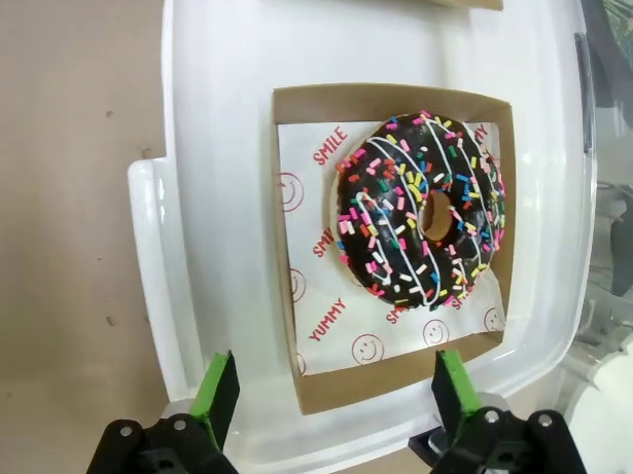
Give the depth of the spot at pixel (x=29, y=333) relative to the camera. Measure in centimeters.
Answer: Approx. 14.5 cm
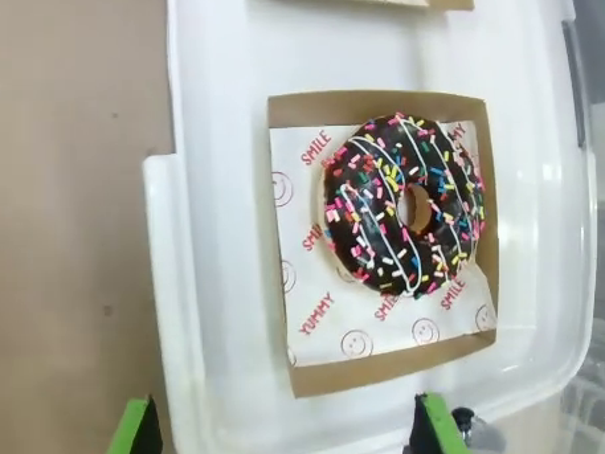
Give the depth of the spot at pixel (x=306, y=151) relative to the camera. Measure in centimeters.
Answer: Approx. 23.2 cm
